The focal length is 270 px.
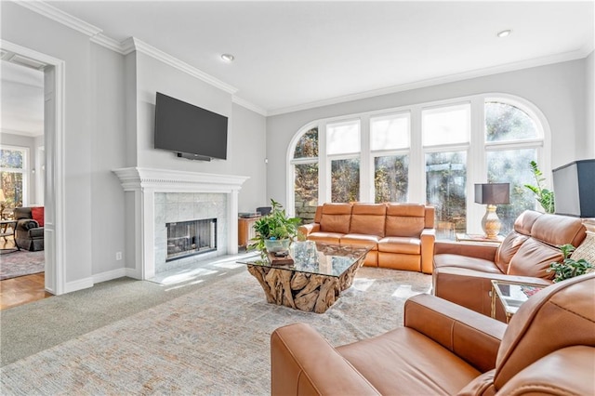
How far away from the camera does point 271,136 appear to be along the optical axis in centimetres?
636

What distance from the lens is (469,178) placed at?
176 inches

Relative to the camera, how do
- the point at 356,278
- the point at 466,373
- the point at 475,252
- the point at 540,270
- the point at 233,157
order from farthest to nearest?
the point at 233,157 → the point at 356,278 → the point at 475,252 → the point at 540,270 → the point at 466,373

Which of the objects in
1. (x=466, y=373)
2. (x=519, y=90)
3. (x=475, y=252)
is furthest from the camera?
(x=519, y=90)

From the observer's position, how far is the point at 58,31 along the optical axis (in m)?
2.94

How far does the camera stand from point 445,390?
2.98ft

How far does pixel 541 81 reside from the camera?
3955 millimetres

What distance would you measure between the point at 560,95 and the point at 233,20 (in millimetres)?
4524

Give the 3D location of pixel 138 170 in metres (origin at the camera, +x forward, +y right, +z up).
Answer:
(3.36, -1.97, 0.34)

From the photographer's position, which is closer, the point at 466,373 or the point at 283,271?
the point at 466,373

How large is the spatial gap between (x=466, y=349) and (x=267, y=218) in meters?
1.99

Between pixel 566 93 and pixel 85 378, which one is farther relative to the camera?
pixel 566 93

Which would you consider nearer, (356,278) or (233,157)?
(356,278)

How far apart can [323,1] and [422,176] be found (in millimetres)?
3256

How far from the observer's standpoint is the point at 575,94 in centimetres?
376

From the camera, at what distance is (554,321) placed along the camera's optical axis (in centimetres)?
55

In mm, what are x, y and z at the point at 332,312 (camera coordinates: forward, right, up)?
(2467, 316, -1040)

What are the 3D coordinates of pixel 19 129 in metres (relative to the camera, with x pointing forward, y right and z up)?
(7.20, -7.34, 1.81)

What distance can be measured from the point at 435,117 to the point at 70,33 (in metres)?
5.26

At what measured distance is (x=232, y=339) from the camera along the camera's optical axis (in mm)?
2025

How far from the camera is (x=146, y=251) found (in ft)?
11.6

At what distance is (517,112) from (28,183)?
1160 centimetres

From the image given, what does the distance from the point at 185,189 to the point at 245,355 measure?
9.42 ft
